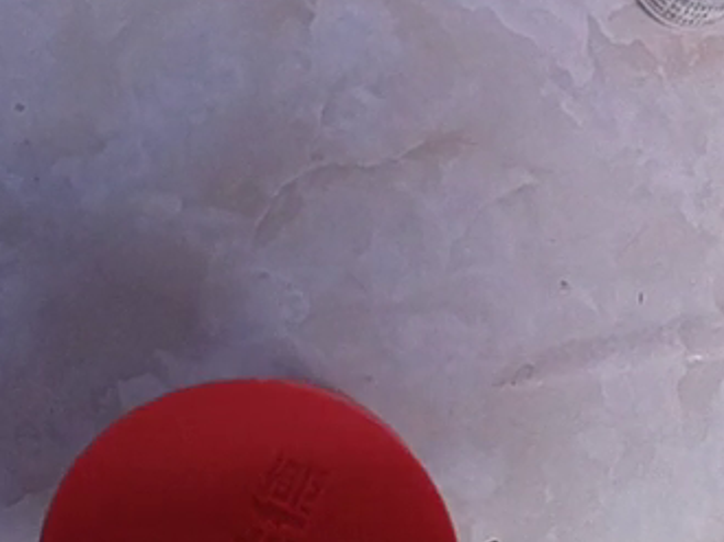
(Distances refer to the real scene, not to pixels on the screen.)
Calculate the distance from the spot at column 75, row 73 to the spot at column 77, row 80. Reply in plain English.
Best guess: 0.2 cm.

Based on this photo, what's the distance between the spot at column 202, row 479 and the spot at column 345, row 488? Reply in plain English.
Straight line: 1.6 cm.

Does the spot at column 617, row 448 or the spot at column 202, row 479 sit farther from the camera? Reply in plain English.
The spot at column 617, row 448 is further away.

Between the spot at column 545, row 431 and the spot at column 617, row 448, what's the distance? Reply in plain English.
The distance is about 2.1 cm.

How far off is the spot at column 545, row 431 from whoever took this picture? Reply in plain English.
The depth is 19.4 cm.

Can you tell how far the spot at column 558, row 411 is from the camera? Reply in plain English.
Close to 19.5 cm.

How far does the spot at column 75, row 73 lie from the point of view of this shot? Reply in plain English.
Depth: 20.6 cm.

